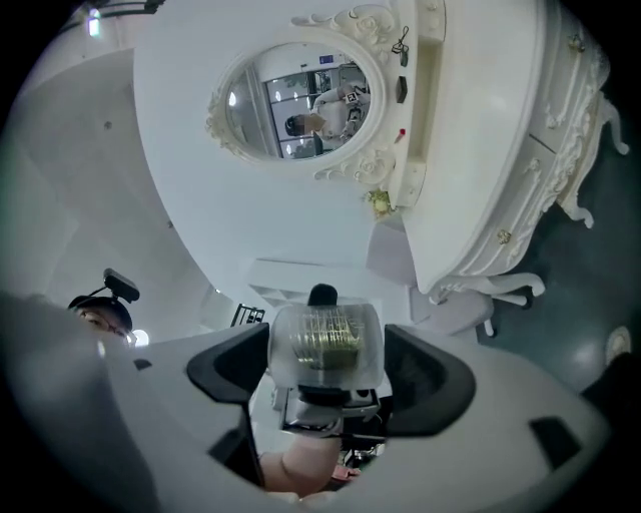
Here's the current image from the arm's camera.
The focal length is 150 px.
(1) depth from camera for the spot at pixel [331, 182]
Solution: I'd say 0.644 m.
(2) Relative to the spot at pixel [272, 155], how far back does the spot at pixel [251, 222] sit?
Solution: Estimated 0.366 m.
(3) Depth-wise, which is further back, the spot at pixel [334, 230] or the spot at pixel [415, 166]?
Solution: The spot at pixel [334, 230] is farther.
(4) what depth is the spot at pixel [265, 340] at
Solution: Somewhere near 0.080 m.
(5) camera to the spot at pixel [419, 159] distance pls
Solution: Estimated at 0.408 m.
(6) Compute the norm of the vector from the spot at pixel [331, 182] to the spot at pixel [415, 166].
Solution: Estimated: 0.357 m.
